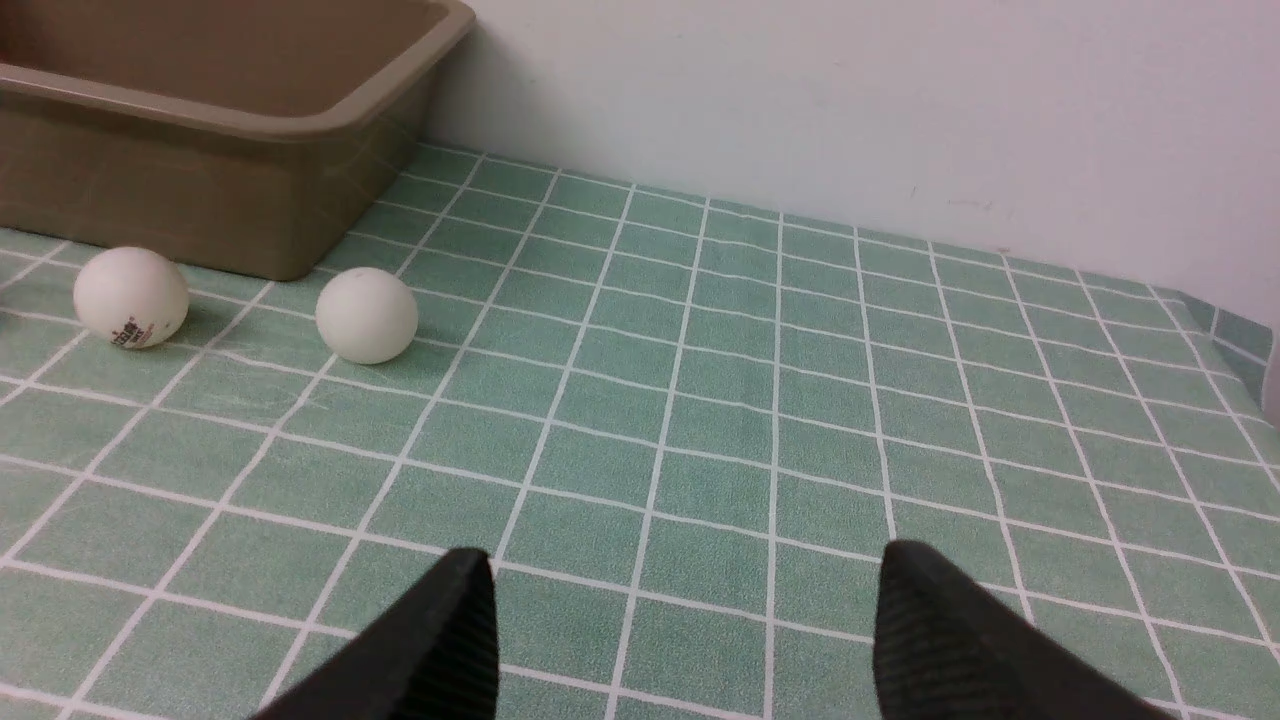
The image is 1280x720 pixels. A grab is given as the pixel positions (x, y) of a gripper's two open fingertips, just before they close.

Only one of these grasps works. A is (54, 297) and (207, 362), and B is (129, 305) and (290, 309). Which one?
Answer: A

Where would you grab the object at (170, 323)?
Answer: [[48, 325], [218, 334]]

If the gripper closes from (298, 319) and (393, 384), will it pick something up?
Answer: No

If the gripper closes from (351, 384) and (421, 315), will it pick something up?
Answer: Yes

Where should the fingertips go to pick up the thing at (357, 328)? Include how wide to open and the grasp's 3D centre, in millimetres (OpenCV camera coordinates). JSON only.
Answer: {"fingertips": [[311, 359], [423, 325]], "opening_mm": 51, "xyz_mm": [-123, -15, 386]}

